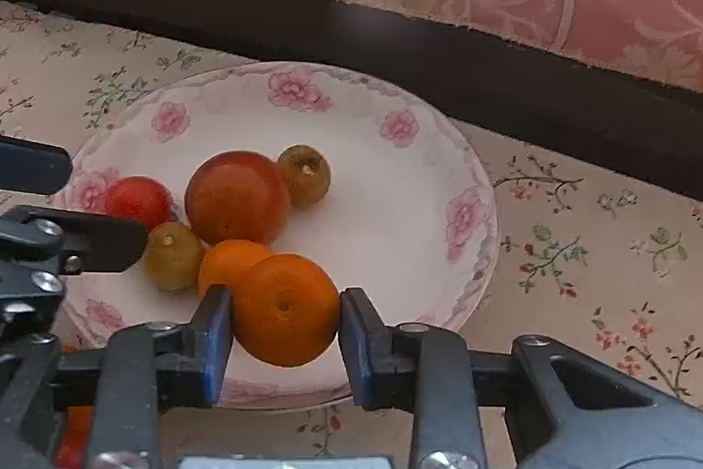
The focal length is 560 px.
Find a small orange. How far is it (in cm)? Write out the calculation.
Location: (284, 304)
Edges: (286, 254), (286, 366)
Size in pixels = 366 - 254 = 112 px
Real size ~ 2.8 cm
Distance from the camera = focal length * real size / size in pixels = 560 * 2.8 / 112 = 14.0 cm
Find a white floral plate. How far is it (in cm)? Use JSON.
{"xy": [405, 223], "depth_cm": 23.7}
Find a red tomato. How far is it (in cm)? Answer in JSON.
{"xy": [137, 199], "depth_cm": 22.7}
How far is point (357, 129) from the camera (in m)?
0.27
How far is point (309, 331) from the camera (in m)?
0.13
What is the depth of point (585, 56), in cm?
24.6
